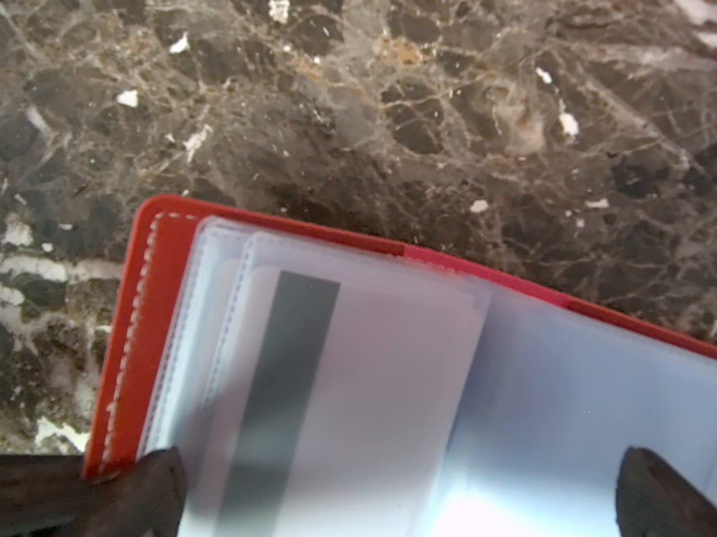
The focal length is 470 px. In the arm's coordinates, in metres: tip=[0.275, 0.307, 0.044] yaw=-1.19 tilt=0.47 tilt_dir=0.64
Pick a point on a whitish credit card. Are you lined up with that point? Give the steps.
Whitish credit card: pixel (361, 373)
Spot straight below the gripper: (404, 444)
Offset right in the image ~ -0.010 m
Offset up in the image ~ 0.016 m
Image right, in the arm's axes = (cos(yaw), sin(yaw)) = (cos(-1.19), sin(-1.19)) = (0.372, -0.928)
Image up, in the arm's axes = (-sin(yaw), cos(yaw)) = (0.928, 0.372)
Move = offset right * image right + offset up * image up = -0.010 * (0.372, -0.928) + 0.016 * (0.928, 0.372) = (0.011, 0.015) m
New position = tip + move = (0.275, 0.307) + (0.011, 0.015) = (0.286, 0.322) m
Length of the move = sqrt(0.011**2 + 0.015**2) = 0.019 m
Lined up (within 0.02 m)? 0.019 < 0.02, so yes
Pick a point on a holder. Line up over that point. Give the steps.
Holder: pixel (166, 294)
Spot straight below the gripper: (404, 444)
Offset right in the image ~ -0.046 m
Offset up in the image ~ 0.033 m
Image right, in the arm's axes = (cos(yaw), sin(yaw)) = (cos(-1.19), sin(-1.19)) = (0.372, -0.928)
Image up, in the arm's axes = (-sin(yaw), cos(yaw)) = (0.928, 0.372)
Move = offset right * image right + offset up * image up = -0.046 * (0.372, -0.928) + 0.033 * (0.928, 0.372) = (0.014, 0.055) m
New position = tip + move = (0.275, 0.307) + (0.014, 0.055) = (0.289, 0.362) m
Length of the move = sqrt(0.014**2 + 0.055**2) = 0.057 m
Lined up before the move (within 0.02 m)? 0.057 >= 0.02, so no
